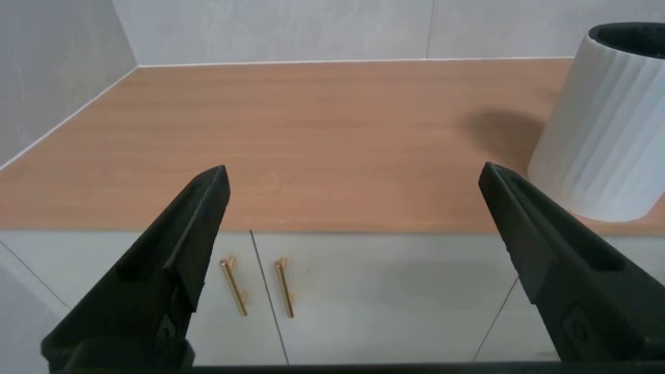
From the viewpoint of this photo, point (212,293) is 22.7 in away.
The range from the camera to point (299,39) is 33.5 in.
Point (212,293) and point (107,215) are 8.4 in apart.
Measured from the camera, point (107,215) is 17.7 in away.
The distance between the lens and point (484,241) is 17.8 in.
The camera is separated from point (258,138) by 23.2 in.
